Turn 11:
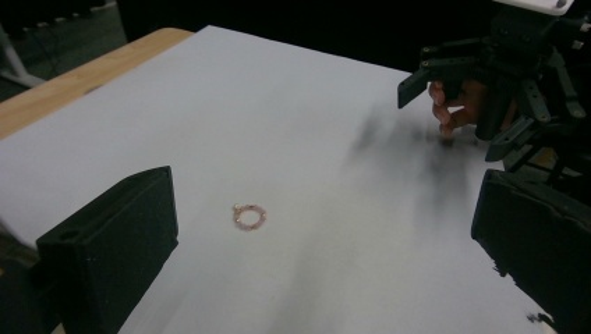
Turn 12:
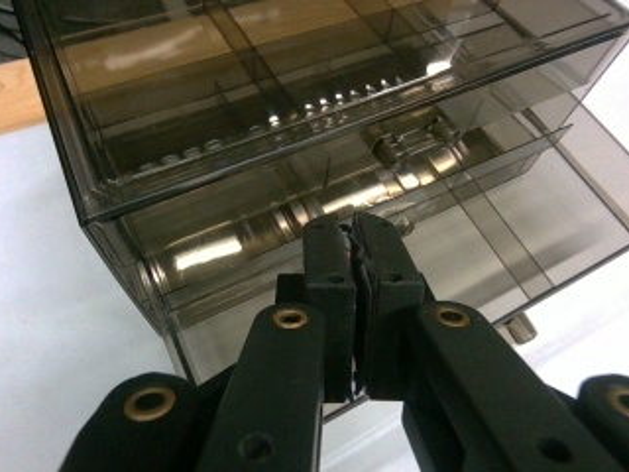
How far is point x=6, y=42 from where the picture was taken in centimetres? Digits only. 118.2
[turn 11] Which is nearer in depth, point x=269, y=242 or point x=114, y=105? point x=269, y=242
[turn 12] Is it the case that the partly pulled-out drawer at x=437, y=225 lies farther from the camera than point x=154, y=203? yep
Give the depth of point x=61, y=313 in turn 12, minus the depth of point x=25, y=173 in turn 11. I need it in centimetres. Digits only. -6.5
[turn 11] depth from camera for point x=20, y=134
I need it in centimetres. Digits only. 30.7
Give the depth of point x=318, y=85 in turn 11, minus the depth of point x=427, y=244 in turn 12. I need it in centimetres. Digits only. 20.0
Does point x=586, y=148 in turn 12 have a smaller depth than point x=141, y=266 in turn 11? nope
